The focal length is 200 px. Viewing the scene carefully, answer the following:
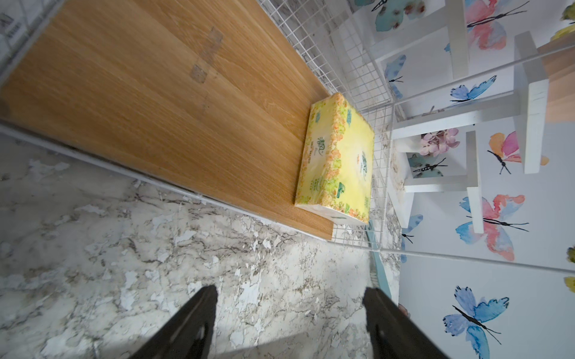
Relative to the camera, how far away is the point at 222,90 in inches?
6.79

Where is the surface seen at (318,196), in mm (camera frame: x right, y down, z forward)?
(28, 13, 201)

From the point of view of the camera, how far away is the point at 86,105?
4.36 inches

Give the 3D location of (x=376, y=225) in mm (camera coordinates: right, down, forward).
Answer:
(181, 84, 422)

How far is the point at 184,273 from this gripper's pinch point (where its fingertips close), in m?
0.10

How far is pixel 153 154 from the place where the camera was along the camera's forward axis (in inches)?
5.23

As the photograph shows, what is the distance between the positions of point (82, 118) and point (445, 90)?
732mm

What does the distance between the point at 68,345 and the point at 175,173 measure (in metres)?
0.10

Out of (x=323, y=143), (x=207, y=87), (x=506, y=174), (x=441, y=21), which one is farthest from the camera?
(x=506, y=174)

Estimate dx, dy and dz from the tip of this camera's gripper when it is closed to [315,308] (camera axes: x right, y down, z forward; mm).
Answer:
(33, 107, 174)

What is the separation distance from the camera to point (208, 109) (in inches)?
6.39

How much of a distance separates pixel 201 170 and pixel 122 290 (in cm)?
8.7

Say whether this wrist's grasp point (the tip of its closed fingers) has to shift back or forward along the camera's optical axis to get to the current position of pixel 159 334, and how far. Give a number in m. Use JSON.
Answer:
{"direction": "back", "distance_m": 0.029}

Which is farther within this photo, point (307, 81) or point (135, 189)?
point (307, 81)

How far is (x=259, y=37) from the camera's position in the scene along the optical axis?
0.20 meters

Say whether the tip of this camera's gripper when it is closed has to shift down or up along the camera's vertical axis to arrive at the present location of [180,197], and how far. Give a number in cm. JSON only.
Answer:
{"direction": "up", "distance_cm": 4.0}

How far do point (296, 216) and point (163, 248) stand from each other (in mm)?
130

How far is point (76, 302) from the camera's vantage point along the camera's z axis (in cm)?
11.5

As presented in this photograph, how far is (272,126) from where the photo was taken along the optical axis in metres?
0.21

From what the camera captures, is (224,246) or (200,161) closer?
(200,161)

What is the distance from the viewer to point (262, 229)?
212 mm

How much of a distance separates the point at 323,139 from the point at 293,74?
86 mm

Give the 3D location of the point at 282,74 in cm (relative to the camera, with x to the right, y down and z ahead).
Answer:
(-0.9, -11.5, 22.7)

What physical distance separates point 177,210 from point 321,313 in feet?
0.77

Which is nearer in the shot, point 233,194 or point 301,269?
point 233,194

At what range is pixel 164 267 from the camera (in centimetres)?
14.6

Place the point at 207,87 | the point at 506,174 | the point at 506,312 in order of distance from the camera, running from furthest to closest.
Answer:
the point at 506,174, the point at 506,312, the point at 207,87
